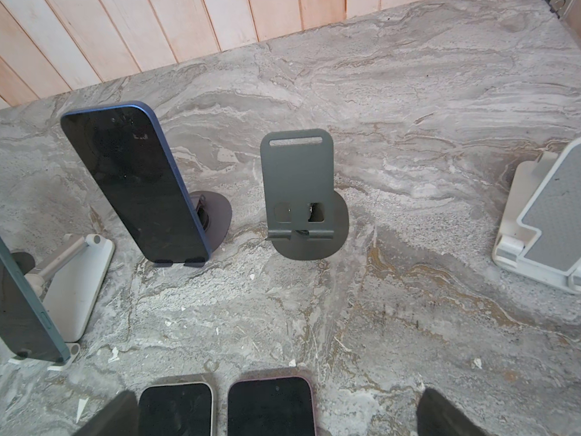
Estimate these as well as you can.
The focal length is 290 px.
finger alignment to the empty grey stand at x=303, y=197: 0.025 m right and 0.010 m up
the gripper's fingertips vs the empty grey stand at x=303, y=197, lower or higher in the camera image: lower
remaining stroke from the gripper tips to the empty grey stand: 0.167 m
